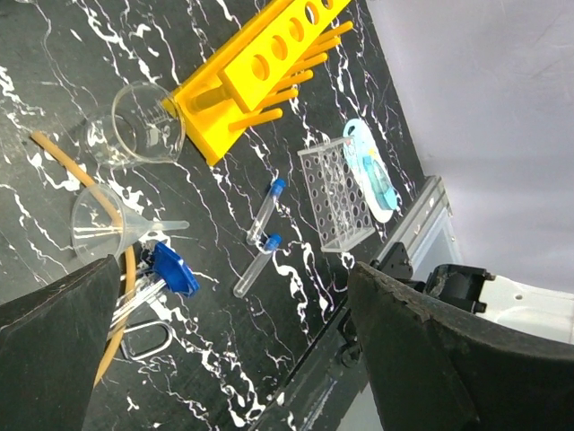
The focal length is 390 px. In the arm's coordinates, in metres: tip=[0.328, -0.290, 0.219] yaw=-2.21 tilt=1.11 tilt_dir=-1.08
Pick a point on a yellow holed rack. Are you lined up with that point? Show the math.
Yellow holed rack: pixel (247, 78)
Spot straight below the gripper: (66, 254)
Error right in the picture ~ 0.103 m
Error up in the picture ~ 0.139 m
Picture right, in the arm's axes = (cos(yaw), sin(yaw)) = (cos(-2.21), sin(-2.21)) = (-0.597, -0.803)
Picture up, in the arm's axes = (-sin(yaw), cos(yaw)) = (0.803, -0.597)
Move = error right * picture right + error up * picture up = 0.103 * (-0.597, -0.803) + 0.139 * (0.803, -0.597) = (0.050, -0.166) m
Target = tip + move = (0.328, -0.290) + (0.050, -0.166) = (0.378, -0.456) m
Length of the move = sqrt(0.050**2 + (-0.166)**2) = 0.173 m
Lined up (within 0.02 m)? 0.173 >= 0.02, so no
